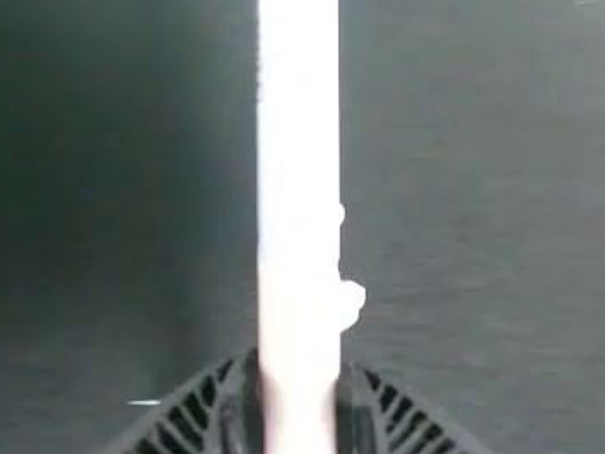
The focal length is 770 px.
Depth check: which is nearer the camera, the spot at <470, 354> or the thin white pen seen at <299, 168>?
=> The thin white pen seen at <299, 168>
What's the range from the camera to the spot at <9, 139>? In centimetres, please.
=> 19.9 cm
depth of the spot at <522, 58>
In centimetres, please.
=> 24.1 cm
